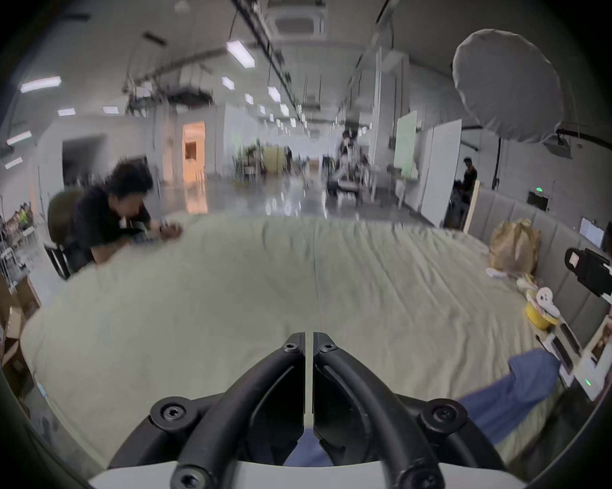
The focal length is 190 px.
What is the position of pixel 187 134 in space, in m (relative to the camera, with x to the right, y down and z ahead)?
(-4.295, -4.049, 5.419)

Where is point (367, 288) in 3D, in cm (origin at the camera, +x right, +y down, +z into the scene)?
(15.6, 11.3, 46.6)

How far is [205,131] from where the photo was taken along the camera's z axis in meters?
5.504

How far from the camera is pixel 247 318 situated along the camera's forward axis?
0.353 metres

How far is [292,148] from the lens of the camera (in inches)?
255.31

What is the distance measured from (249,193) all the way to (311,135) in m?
3.977

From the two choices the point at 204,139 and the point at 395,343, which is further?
the point at 204,139

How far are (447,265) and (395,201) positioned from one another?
156.41 inches

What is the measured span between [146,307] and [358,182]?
13.495 feet

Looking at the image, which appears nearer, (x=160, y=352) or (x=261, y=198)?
(x=160, y=352)

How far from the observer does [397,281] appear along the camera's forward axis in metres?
0.500

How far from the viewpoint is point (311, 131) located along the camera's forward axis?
6.332 m

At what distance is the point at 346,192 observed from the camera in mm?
3562

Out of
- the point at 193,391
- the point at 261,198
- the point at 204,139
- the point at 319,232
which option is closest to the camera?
the point at 193,391

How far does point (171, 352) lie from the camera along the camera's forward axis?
0.251 metres

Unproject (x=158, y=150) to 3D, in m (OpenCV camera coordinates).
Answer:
(-5.154, -3.335, 4.942)

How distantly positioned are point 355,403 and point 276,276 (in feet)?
1.482

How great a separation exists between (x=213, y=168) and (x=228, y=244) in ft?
22.130

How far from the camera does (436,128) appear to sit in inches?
99.69

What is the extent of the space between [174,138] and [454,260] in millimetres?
8165

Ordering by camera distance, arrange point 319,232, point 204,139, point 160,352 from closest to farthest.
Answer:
point 160,352, point 319,232, point 204,139

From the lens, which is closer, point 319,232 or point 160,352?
point 160,352

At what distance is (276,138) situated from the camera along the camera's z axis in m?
6.378
